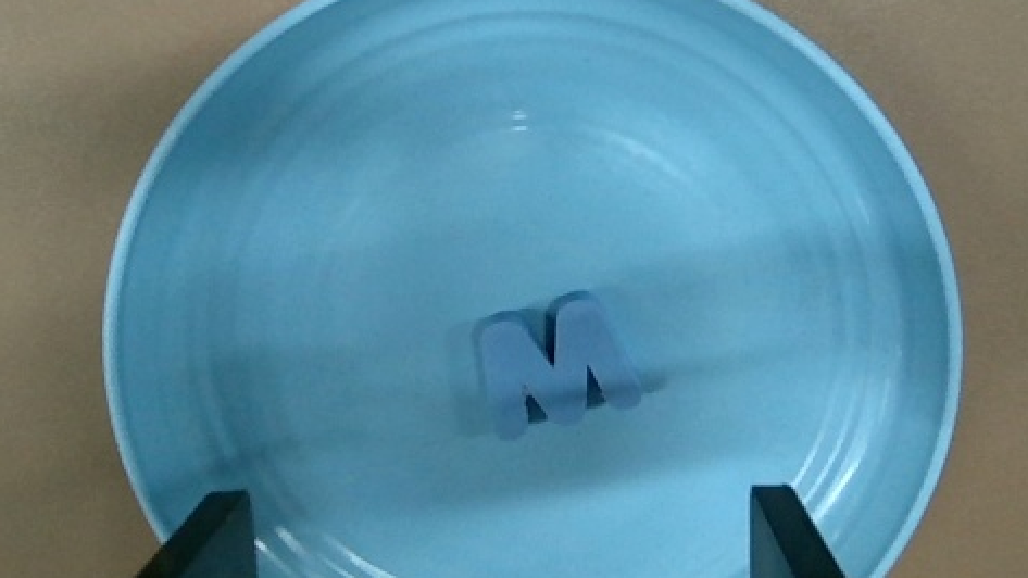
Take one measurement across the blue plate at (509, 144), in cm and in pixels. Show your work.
Real span ~ 19.3 cm
Opposite edges: (105, 328), (961, 328)
Span in pixels = 961 - 105 = 856 px
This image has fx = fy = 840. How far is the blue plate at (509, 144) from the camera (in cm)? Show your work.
Depth = focal length * real span / span in pixels = 840 * 19.3 / 856 = 18.9 cm
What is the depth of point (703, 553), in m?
0.219
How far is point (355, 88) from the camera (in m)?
0.194
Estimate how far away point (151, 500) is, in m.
0.199
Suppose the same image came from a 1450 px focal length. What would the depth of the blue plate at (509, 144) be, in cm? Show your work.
Depth = focal length * real span / span in pixels = 1450 * 19.3 / 856 = 32.7 cm
